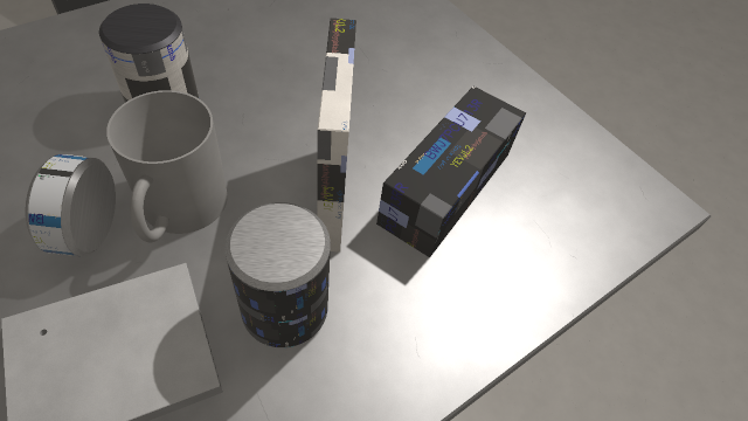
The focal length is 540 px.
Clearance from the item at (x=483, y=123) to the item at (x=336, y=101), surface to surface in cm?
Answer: 3
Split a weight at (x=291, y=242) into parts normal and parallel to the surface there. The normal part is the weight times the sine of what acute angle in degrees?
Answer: 90
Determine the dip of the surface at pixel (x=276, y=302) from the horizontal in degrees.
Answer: 90
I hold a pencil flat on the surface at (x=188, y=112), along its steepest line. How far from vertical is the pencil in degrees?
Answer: 0
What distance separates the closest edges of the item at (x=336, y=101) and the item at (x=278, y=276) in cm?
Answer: 3
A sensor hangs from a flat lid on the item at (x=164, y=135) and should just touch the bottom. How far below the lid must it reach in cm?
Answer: 10
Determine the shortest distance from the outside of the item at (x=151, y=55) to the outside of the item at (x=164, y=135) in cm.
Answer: 5
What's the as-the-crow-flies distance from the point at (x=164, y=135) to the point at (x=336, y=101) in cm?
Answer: 20
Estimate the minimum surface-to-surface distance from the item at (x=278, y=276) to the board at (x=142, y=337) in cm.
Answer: 3
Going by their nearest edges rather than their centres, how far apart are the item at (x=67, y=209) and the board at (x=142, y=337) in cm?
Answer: 3
